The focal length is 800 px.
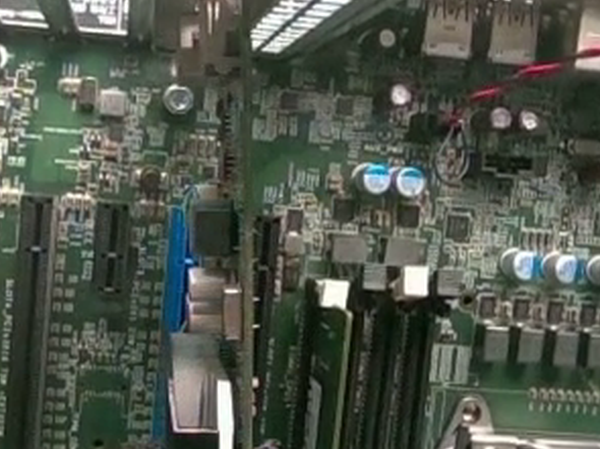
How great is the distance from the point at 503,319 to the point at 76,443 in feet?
0.42

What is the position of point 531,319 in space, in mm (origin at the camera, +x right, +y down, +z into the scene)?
(66, 28, 247)

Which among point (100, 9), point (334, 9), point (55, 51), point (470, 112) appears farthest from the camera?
point (470, 112)

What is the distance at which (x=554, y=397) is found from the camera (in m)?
0.25

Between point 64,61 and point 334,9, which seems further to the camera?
point 64,61

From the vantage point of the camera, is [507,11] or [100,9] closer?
[100,9]

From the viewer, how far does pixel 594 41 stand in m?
0.21

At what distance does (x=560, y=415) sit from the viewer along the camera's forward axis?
0.822ft

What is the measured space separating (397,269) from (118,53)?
0.10 meters

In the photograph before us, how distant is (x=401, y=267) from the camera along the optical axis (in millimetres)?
233

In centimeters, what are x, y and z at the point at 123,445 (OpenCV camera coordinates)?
(-5.0, 6.3, 22.1)

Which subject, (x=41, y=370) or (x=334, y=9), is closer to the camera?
(x=334, y=9)

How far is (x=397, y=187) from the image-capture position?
22.7 centimetres

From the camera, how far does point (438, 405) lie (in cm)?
24.2

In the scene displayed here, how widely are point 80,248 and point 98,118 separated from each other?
37 millimetres

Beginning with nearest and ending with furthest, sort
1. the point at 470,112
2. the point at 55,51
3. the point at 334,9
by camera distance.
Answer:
the point at 334,9
the point at 55,51
the point at 470,112

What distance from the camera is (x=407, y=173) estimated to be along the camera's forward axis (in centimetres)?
22.7

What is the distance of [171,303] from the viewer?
8.65 inches

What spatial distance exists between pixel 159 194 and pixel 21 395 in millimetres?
68

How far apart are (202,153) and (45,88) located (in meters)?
0.05

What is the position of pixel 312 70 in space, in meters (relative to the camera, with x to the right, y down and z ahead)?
(0.003, -0.043, 0.228)

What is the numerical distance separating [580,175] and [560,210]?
11mm

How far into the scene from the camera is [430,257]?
23.9 cm
